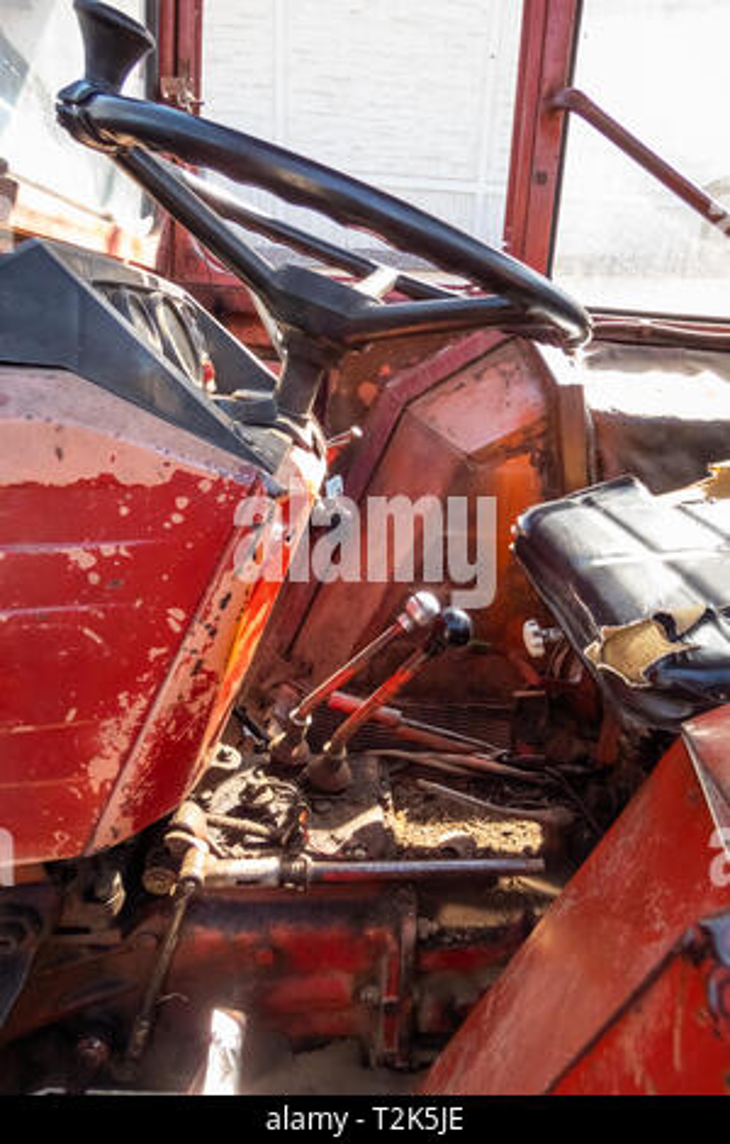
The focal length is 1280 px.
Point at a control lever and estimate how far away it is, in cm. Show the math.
Pixel: (380, 697)
Endpoints: (312, 784), (463, 612)
Apparent size = sqrt((463 - 312)^2 + (784 - 612)^2) = 229 px
Physical size ≈ 22.0 cm
Distance = focal length * physical size / apparent size = 1280 * 22.0 / 229 = 123.0 cm
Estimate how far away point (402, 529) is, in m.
1.50
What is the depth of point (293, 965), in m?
1.14
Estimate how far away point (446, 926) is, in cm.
117.2
